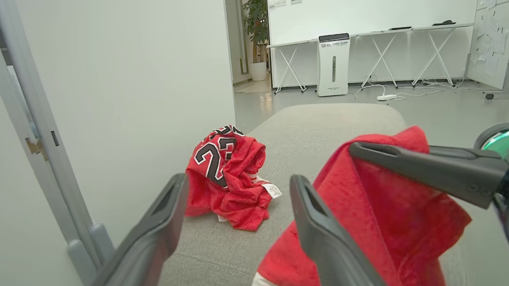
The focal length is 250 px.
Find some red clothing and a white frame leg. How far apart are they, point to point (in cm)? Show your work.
Red clothing: at (228, 157), depth ≈ 41.0 cm
White frame leg: at (382, 54), depth ≈ 321.2 cm
Offset in the image plane ≈ 241.6 cm
Depth offset = 321.2 - 41.0 = 280.2 cm
Straight-line distance = sqrt(offset in the image plane^2 + depth offset^2) = sqrt(241.6^2 + 280.2^2) = 370.0 cm
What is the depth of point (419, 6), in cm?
282.9
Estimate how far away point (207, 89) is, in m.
1.13
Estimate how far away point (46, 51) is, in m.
0.53
